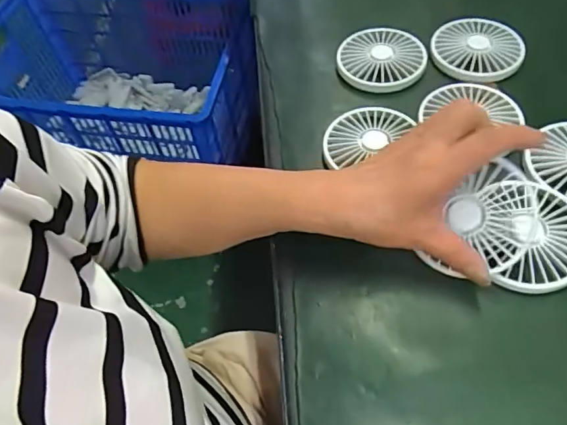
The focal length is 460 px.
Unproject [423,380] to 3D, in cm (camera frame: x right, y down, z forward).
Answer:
(9.1, 11.0, 30.4)

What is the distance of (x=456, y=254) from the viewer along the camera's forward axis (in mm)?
312

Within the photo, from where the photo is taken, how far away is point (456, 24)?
490 millimetres

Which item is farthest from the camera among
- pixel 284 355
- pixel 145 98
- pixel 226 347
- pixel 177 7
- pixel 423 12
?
pixel 145 98

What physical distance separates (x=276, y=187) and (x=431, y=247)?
116 millimetres

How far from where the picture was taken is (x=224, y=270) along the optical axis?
0.775 metres

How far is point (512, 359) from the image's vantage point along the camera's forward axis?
308mm

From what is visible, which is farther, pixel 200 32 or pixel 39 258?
pixel 200 32

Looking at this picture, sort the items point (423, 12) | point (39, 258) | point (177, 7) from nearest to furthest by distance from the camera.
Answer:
point (39, 258)
point (423, 12)
point (177, 7)

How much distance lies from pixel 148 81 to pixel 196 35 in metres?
0.249

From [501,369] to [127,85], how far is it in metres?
1.313

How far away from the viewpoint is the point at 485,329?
0.318m

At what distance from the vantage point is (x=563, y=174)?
0.369 metres

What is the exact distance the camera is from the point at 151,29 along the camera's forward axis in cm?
119.8

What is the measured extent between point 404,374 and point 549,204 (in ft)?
0.568

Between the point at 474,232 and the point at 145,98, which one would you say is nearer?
the point at 474,232

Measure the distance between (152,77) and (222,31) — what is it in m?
0.305

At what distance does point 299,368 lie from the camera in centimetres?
31.7

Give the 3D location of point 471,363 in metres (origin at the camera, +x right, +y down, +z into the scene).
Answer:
(0.125, 0.100, 0.309)

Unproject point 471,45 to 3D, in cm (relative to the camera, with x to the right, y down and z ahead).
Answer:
(18.8, -16.7, 46.3)

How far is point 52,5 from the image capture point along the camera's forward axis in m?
1.190

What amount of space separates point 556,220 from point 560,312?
0.068 m

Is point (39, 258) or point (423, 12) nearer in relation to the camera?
point (39, 258)
